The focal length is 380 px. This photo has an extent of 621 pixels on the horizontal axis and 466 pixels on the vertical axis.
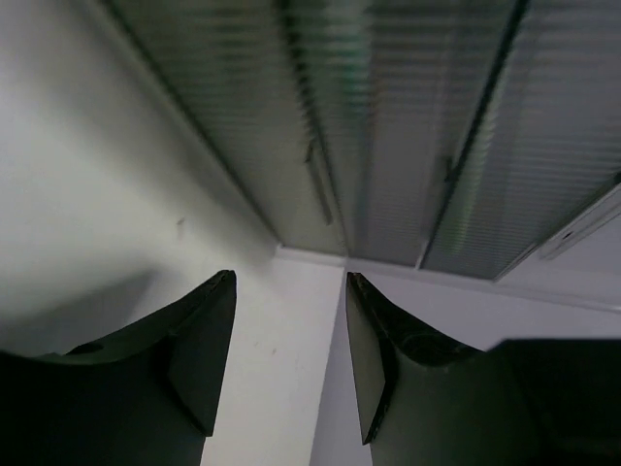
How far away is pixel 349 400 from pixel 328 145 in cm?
67.0

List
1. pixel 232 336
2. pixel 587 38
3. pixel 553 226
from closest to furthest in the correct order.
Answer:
pixel 587 38 → pixel 553 226 → pixel 232 336

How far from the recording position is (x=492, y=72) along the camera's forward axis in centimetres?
9.6

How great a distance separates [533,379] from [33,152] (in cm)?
11.7

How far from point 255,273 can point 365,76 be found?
188 mm

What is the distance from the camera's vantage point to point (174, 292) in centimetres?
17.3

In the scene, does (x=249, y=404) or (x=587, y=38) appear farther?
(x=249, y=404)

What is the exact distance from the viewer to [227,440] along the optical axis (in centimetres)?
26.1

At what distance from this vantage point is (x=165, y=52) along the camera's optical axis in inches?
4.58

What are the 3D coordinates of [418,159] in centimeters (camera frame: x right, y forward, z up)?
(4.2, 14.0, 2.8)

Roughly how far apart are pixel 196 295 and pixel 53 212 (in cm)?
4.6

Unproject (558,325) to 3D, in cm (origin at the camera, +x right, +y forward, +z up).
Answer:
(46.7, 69.0, -16.3)

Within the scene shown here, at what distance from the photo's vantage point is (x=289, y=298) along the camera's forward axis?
378 mm

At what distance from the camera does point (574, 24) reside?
0.080 m

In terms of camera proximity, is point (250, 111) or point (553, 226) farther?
point (553, 226)

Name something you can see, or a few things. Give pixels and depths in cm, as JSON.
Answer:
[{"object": "ribbed drawer fronts", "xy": [388, 126], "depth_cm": 12.5}]

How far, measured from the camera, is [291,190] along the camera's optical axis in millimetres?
195

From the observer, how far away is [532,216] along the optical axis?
0.160 m
